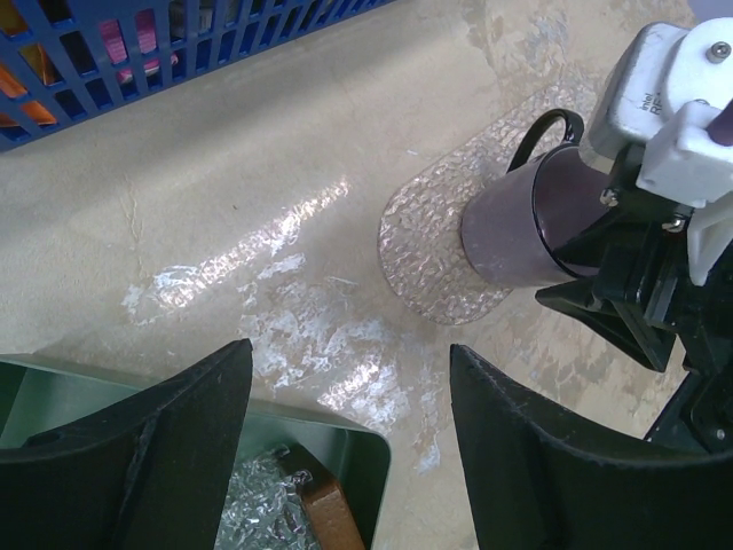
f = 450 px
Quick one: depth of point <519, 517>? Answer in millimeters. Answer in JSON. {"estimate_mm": 81}
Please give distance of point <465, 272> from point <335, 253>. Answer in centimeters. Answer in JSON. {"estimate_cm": 10.5}
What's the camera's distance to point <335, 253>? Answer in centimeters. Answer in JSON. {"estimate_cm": 31.0}
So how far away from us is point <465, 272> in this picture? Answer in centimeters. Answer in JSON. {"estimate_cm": 34.6}
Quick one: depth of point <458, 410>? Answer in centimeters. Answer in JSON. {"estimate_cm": 13.3}
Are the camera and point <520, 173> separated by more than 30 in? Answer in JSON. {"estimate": false}
